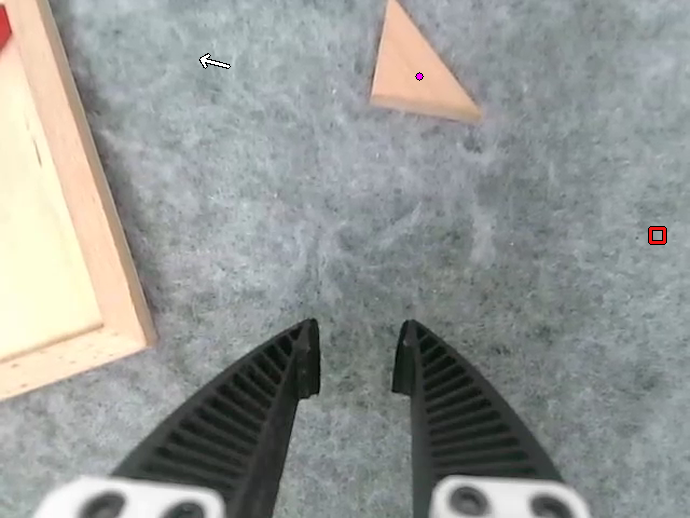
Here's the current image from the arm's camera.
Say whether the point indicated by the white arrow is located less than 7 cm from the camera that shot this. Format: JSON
{"answer": false}

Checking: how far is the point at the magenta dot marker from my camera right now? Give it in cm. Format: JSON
{"answer_cm": 15.2}

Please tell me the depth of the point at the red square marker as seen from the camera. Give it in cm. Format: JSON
{"answer_cm": 15.7}

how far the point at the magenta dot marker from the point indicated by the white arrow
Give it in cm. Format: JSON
{"answer_cm": 7.0}

